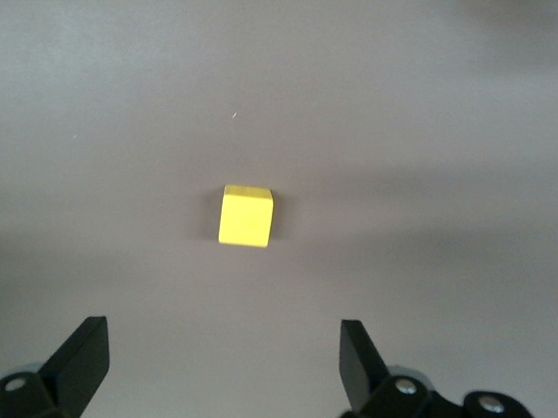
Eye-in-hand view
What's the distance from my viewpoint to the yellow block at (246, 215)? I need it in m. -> Looks like 0.391 m.
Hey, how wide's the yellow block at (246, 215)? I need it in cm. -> It measures about 5.3 cm.
